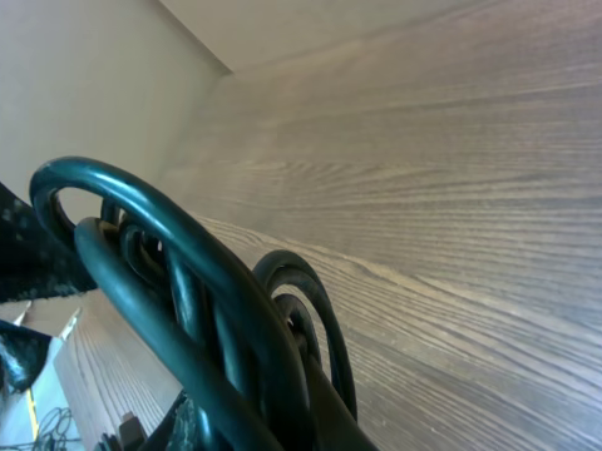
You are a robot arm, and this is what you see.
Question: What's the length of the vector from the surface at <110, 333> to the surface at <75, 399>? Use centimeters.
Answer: Roughly 12.8 centimeters.

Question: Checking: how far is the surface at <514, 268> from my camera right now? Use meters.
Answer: Somewhere near 0.346 meters.

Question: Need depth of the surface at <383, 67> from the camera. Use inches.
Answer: Roughly 23.7 inches.

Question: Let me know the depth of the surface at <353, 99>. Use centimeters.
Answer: It's 61.2 centimeters away.

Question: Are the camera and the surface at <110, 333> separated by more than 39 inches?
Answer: No.

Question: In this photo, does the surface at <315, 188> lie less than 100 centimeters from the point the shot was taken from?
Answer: Yes.

